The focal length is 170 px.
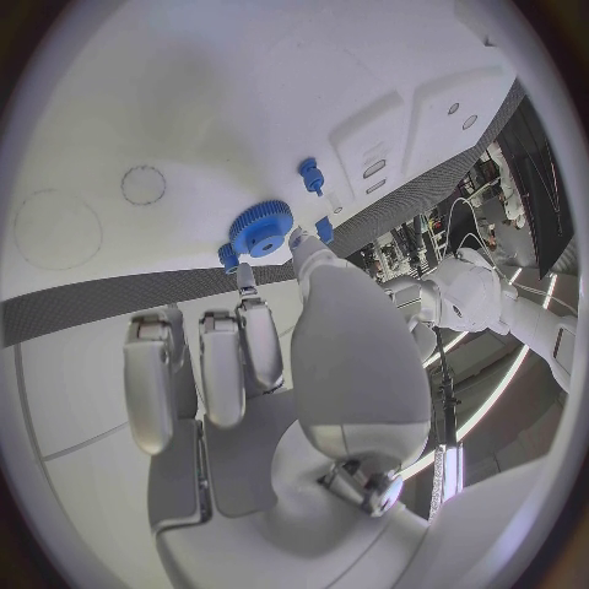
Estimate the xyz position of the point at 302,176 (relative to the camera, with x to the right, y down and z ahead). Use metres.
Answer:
(0.010, -0.069, 0.109)

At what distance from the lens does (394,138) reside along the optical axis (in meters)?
0.10

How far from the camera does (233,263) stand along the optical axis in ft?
0.54

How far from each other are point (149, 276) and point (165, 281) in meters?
0.03

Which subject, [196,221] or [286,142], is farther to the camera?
[196,221]

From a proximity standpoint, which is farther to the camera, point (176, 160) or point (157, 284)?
point (157, 284)

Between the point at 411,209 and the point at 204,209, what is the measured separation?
1.640ft

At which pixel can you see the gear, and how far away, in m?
[259,227], 0.140 m

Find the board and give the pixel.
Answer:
[123, 100]

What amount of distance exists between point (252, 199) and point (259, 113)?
0.06 m

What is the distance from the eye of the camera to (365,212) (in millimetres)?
264

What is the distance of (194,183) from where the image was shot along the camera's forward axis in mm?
79

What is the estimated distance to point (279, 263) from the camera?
0.32 m

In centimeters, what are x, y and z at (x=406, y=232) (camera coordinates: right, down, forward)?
(54.0, -22.7, 62.7)

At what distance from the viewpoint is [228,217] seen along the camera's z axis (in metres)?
0.13

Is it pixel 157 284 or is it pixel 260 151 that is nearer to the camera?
pixel 260 151

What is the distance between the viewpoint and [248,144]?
0.243ft

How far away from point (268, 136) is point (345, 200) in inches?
5.43

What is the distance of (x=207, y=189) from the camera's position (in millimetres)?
89
